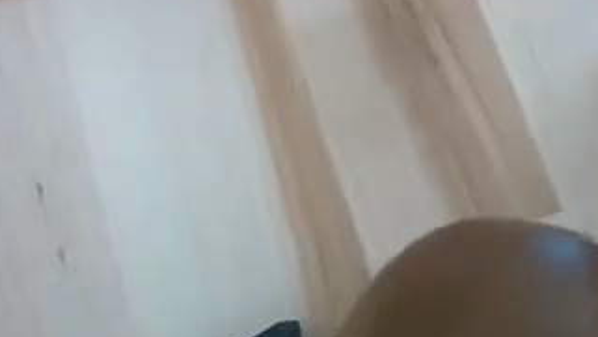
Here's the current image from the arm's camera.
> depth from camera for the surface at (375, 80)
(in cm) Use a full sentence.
The distance from the camera to the surface at (375, 80) is 13.1 cm.
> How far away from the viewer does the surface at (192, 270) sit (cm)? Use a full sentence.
Measured from the camera, the surface at (192, 270) is 11.7 cm away.
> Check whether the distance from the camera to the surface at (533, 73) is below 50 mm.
no
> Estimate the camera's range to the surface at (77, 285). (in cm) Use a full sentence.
From the viewpoint of this photo, the surface at (77, 285) is 11.6 cm away.
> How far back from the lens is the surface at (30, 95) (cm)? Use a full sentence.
Relative to the camera, the surface at (30, 95) sits at a depth of 13.0 cm.
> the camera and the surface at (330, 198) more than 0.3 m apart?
no
